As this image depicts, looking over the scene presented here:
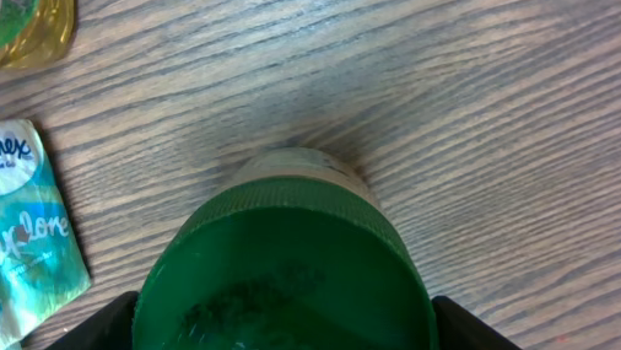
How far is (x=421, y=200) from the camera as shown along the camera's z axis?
166mm

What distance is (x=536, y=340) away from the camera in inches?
7.02

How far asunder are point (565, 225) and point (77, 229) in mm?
205

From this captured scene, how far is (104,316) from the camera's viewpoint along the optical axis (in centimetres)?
7.6

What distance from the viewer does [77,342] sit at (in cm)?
6.5

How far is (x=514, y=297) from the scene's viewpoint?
0.174 metres

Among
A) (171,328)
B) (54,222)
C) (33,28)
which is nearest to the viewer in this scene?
(171,328)

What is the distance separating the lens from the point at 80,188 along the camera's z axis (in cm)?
16.3

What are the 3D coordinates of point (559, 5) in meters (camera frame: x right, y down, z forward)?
(0.094, -0.064, 0.152)

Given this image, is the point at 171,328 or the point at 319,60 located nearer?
the point at 171,328

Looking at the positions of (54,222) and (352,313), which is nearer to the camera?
(352,313)

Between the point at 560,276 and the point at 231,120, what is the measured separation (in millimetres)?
153

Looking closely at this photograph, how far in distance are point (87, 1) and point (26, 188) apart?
7.5 cm

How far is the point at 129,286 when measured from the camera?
0.171 metres

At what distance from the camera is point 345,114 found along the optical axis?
0.159 meters

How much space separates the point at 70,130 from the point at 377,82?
0.126 metres

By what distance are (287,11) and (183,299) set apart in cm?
11.6

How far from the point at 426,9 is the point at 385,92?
0.113 feet

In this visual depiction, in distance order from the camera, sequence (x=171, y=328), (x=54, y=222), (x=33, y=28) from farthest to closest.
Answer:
1. (x=54, y=222)
2. (x=33, y=28)
3. (x=171, y=328)

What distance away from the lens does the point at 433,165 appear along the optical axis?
163 millimetres

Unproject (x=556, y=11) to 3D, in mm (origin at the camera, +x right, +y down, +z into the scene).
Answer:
(94, -62, 153)

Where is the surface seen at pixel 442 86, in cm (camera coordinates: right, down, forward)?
(5.2, -3.5, 15.7)

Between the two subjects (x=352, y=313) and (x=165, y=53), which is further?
(x=165, y=53)
